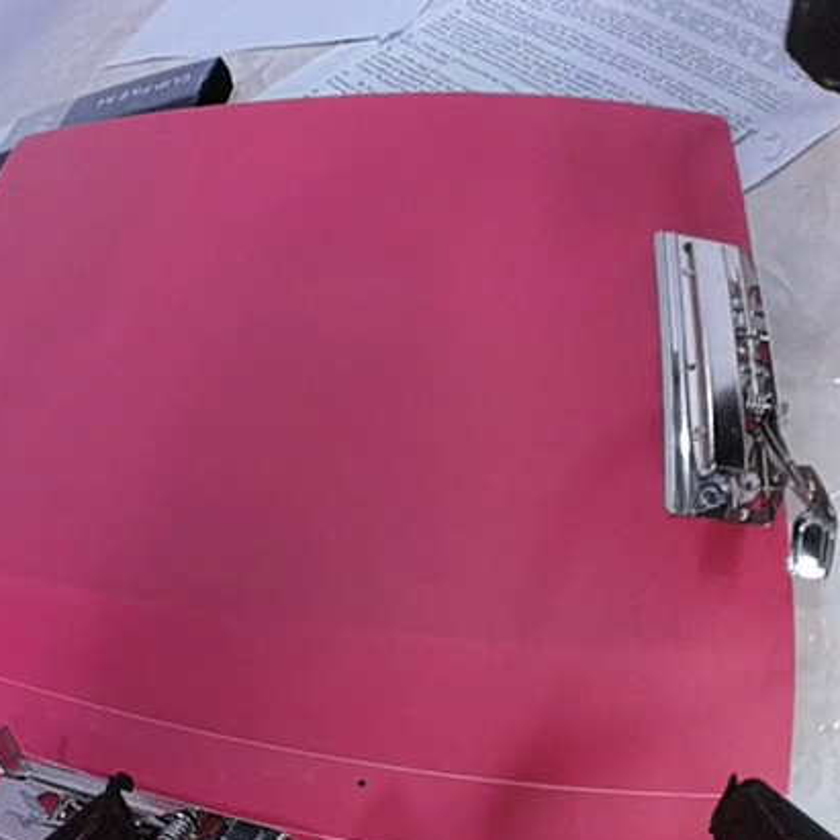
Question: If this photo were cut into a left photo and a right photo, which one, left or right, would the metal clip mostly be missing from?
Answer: left

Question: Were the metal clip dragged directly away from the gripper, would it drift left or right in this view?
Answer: right

